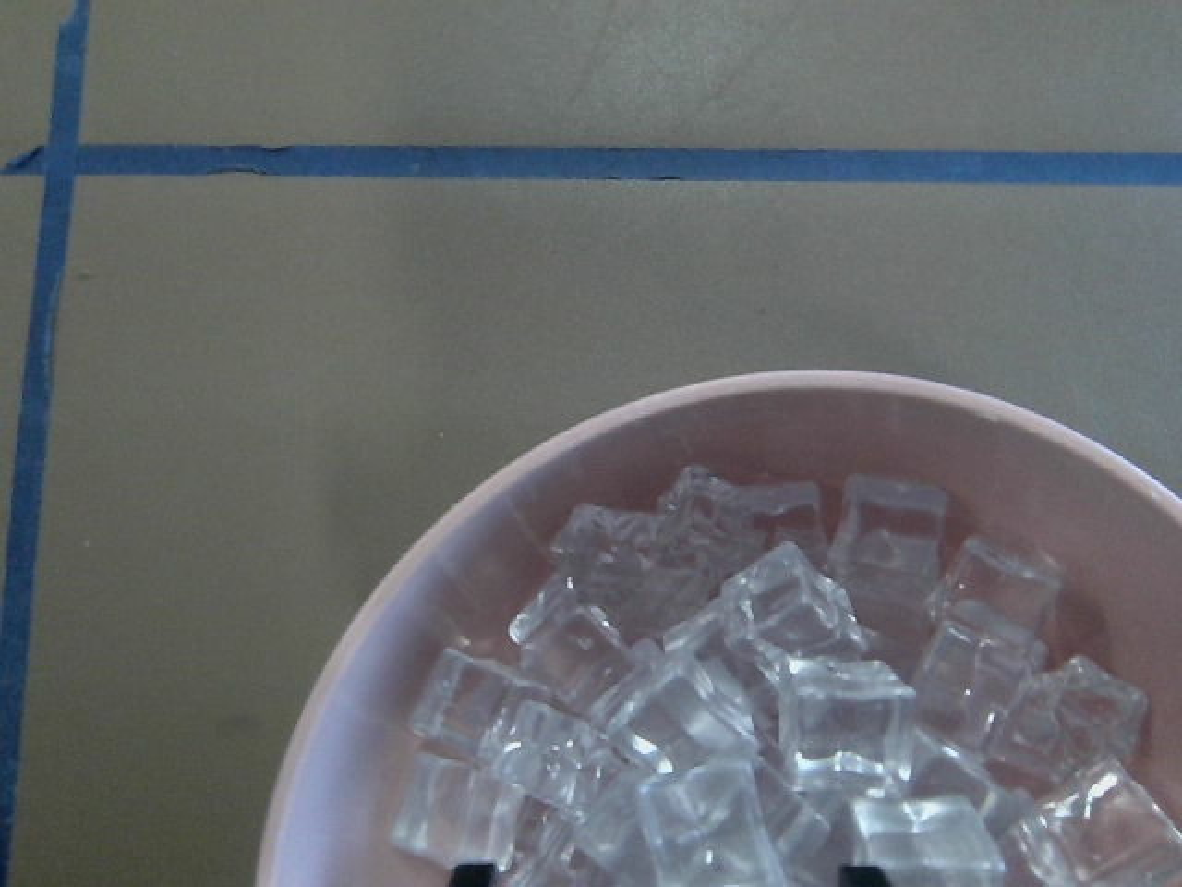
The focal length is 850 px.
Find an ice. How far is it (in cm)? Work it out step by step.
Pixel: (457, 817)
Edges: (405, 799), (514, 833)
Apparent size = sqrt((514 - 405)^2 + (833 - 799)^2) = 114 px
True size ≈ 2.7 cm
Distance = focal length * true size / apparent size = 850 * 2.7 / 114 = 20.1 cm
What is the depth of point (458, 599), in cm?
18.5
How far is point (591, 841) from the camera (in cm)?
18.8
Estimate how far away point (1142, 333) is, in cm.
25.6
